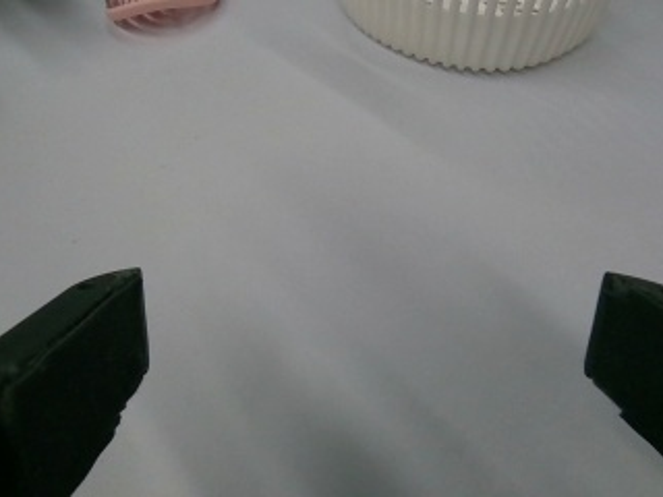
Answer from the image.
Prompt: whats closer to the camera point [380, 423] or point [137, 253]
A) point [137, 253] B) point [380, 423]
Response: B

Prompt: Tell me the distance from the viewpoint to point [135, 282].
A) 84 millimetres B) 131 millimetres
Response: A

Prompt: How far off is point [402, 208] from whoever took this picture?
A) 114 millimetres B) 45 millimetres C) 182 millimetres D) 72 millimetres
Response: C

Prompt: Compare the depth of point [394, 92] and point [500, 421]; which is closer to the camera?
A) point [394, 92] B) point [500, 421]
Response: B

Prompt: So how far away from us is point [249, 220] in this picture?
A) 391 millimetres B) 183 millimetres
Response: B

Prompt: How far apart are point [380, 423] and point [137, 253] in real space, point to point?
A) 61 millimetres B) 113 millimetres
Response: B

